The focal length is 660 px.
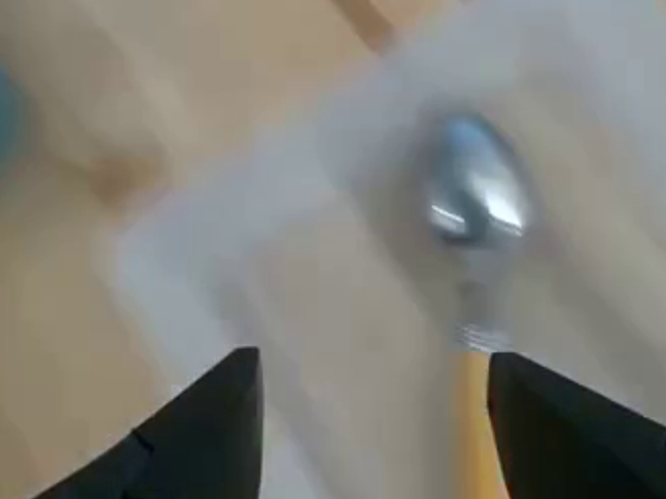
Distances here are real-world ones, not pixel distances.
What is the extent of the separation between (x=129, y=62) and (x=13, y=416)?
0.518 feet

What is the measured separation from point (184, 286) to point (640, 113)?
0.193 m

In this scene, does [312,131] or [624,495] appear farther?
[312,131]

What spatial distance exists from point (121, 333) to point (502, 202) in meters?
0.160

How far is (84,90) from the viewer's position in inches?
11.43

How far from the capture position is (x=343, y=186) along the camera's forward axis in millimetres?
268

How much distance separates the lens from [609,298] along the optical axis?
0.245 meters

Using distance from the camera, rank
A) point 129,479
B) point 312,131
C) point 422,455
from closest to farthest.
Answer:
point 129,479 → point 422,455 → point 312,131

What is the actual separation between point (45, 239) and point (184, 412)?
0.229 metres

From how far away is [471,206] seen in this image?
0.251m

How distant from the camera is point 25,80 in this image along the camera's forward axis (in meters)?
0.294

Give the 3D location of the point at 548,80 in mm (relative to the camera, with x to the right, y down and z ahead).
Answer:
(86, -67, 264)

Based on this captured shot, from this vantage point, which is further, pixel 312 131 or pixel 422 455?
pixel 312 131

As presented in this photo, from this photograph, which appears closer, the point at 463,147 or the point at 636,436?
the point at 636,436

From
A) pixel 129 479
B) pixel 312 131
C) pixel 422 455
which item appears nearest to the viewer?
pixel 129 479

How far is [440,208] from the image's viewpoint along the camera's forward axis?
0.837 ft

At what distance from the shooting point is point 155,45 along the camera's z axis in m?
0.290

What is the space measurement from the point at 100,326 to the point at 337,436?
0.350ft

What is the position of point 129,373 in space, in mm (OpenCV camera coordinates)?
(-82, 50, 265)

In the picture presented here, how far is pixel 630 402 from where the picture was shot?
23.8 cm

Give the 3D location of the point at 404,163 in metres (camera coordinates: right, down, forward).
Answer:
(0.028, -0.034, 0.266)

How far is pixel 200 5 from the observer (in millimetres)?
290
